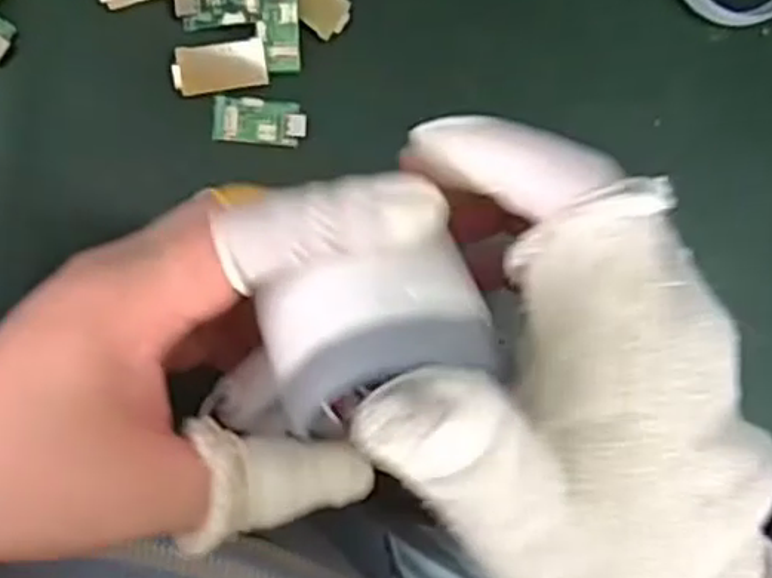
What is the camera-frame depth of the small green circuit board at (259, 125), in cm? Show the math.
Edge pixels: (212, 117), (307, 125)
Real span parallel to the image plane ≈ 3.4 cm
Span in the image = √((307 − 212)² + (125 − 117)²) = 95 px
Focal length ≈ 880 px
Depth = focal length × real span / span in the image = 880 × 3.4 / 95 = 31.5 cm
